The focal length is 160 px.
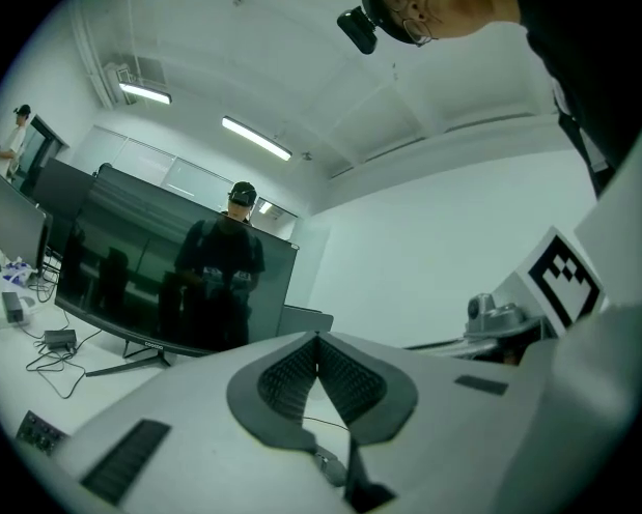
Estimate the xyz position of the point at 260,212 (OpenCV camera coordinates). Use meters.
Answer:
(-1.210, -0.890, 2.968)

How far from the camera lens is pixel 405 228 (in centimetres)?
146.5

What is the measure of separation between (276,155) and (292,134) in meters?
0.54

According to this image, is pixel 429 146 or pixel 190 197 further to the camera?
pixel 190 197

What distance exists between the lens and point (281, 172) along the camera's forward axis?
283.5 cm

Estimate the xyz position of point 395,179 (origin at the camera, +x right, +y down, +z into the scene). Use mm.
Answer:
(1087, -1122, 2016)

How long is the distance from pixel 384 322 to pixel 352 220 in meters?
1.39

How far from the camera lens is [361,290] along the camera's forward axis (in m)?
1.65

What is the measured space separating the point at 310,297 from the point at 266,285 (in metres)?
1.96

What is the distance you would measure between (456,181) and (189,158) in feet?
12.21

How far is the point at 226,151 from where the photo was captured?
7.337 ft

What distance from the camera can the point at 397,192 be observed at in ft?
5.43

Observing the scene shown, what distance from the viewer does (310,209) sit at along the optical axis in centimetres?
322.0

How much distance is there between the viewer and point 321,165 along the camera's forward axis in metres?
3.21

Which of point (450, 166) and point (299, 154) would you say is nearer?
point (450, 166)

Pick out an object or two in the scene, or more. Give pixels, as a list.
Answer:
- mouse (334, 467)

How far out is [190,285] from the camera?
29.7 cm
